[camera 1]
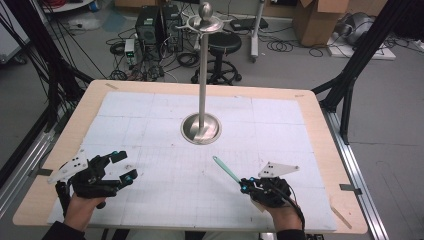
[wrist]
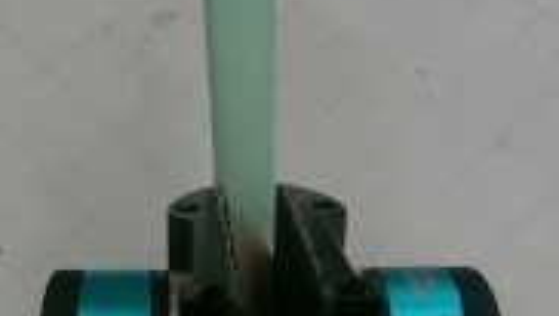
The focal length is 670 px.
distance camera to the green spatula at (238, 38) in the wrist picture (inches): 4.1
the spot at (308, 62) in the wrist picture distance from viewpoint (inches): 8.2
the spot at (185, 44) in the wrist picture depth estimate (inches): 8.4
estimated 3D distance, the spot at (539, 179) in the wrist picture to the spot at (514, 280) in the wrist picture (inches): 1.2
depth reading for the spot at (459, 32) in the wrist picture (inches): 8.4
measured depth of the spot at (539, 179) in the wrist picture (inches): 7.2
